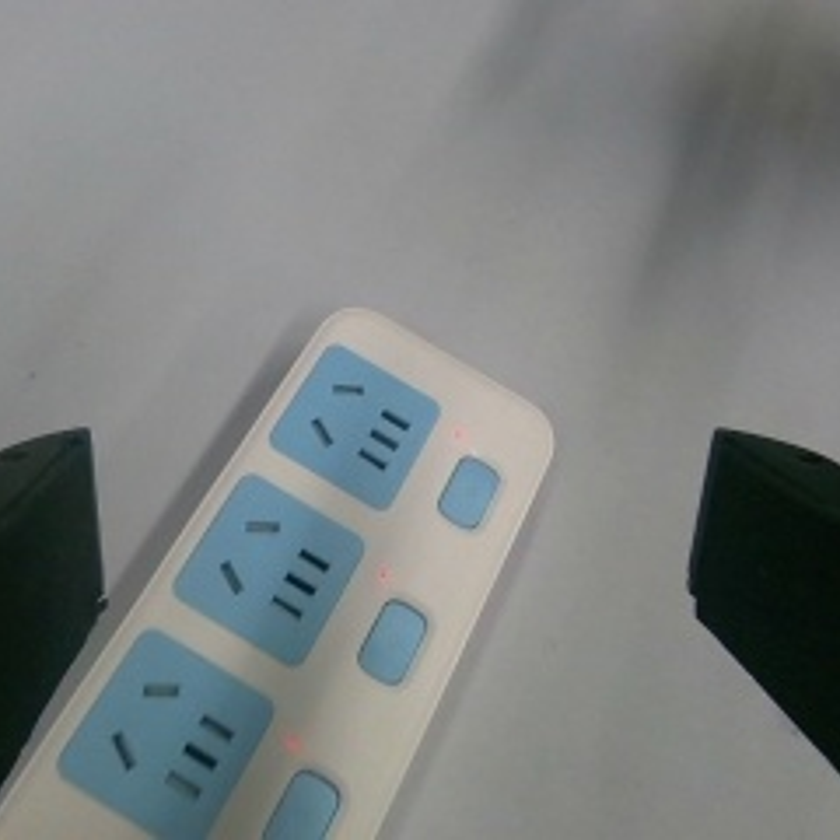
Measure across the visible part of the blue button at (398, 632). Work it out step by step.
True span ≈ 1.7 cm
Endpoints: (377, 675), (412, 606)
Apparent span = √((412 − 377)² + (675 − 606)²) = 77 px
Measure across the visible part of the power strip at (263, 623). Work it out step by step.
True span ≈ 7.0 cm
Endpoints: (164, 557), (423, 731)
Apparent span = √((423 − 164)² + (731 − 557)²) = 312 px
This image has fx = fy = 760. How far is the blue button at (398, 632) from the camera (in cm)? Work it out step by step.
Depth = focal length × true span ÷ apparent span = 760 × 1.7 ÷ 77 = 16.8 cm
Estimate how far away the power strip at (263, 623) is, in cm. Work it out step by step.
Depth = focal length × true span ÷ apparent span = 760 × 7.0 ÷ 312 = 17.1 cm
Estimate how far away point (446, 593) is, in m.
0.181
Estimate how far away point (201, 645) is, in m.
0.168
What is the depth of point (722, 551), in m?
0.089
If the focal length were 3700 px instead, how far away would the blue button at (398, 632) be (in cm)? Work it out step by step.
Depth = focal length × true span ÷ apparent span = 3700 × 1.7 ÷ 77 = 81.7 cm
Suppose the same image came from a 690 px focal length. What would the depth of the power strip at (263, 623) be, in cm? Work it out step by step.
Depth = focal length × true span ÷ apparent span = 690 × 7.0 ÷ 312 = 15.5 cm
